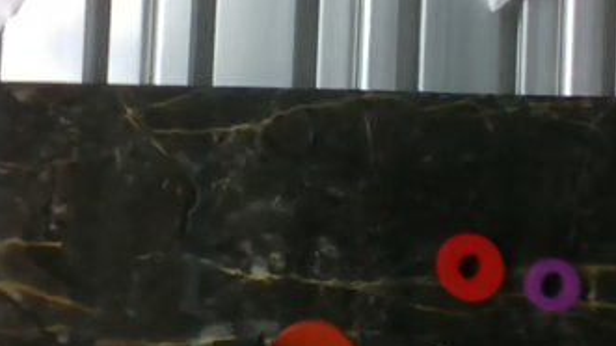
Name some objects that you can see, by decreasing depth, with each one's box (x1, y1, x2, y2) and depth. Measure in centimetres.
- purple ring: [523, 259, 581, 313], 32.3 cm
- red ring: [437, 234, 504, 303], 31.8 cm

